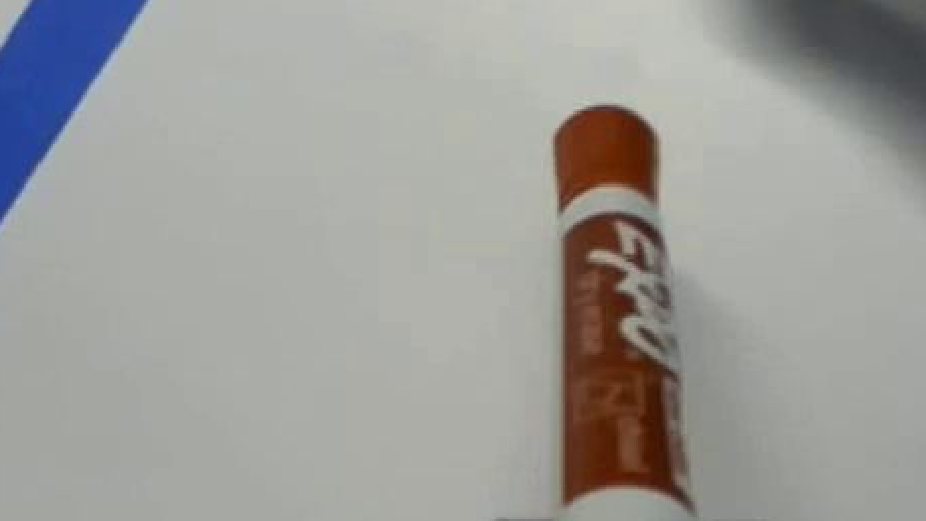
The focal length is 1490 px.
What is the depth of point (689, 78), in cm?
28.6
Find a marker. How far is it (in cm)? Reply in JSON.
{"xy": [631, 515], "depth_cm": 17.1}
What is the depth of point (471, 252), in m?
0.30
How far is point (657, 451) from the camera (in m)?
0.18
